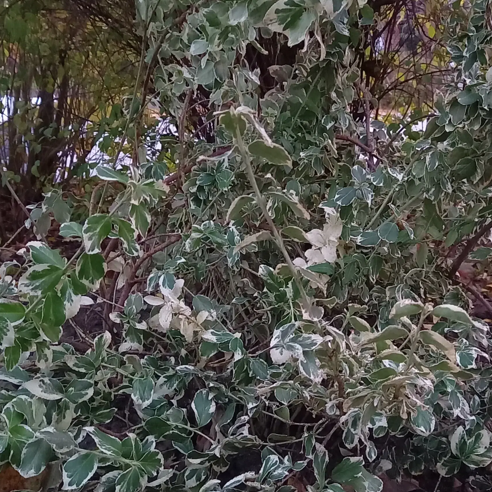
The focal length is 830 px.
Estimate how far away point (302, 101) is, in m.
0.93
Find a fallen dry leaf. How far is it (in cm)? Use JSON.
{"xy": [17, 480], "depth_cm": 85.8}
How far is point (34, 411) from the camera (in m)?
0.73
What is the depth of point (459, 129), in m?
0.86
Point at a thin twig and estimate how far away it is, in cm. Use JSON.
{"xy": [139, 264], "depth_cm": 90.5}
